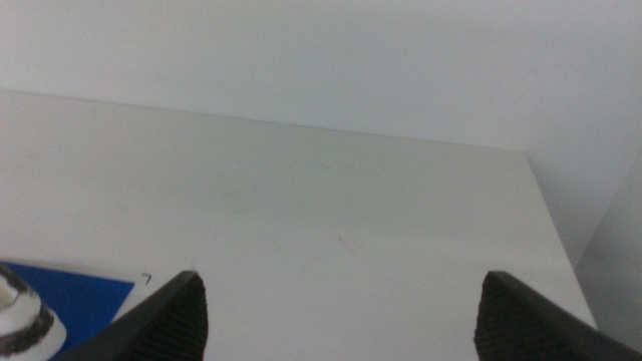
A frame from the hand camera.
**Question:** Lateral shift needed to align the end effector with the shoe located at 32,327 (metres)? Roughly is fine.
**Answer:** 0.20 m left.

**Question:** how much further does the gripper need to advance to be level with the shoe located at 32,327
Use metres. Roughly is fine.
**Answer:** Approximately 0.14 m.

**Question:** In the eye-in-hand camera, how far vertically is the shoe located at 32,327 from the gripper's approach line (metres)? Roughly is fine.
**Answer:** 0.12 m down.

